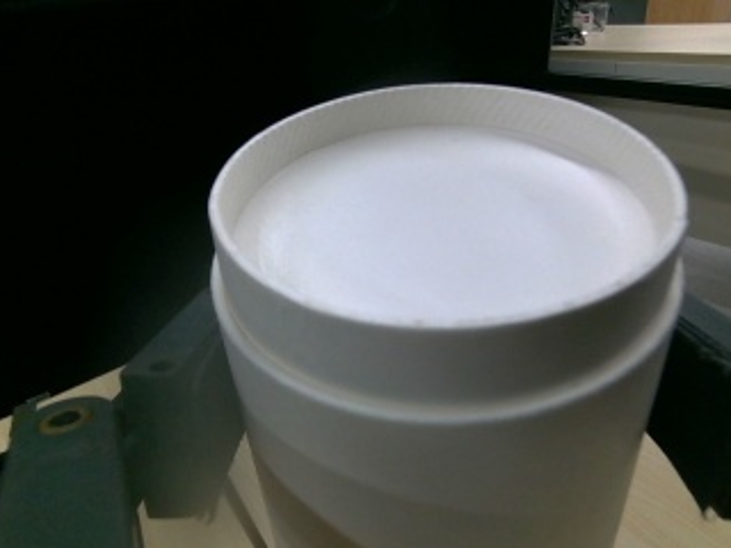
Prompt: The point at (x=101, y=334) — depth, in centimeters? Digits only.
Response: 85.1

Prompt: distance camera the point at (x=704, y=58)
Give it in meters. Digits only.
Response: 1.126

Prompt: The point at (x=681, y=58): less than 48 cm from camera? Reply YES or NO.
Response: NO

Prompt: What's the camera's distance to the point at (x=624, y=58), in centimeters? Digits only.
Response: 123.7

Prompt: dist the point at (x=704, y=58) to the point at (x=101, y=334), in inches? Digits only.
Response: 55.7

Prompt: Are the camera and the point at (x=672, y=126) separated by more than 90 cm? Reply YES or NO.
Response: YES

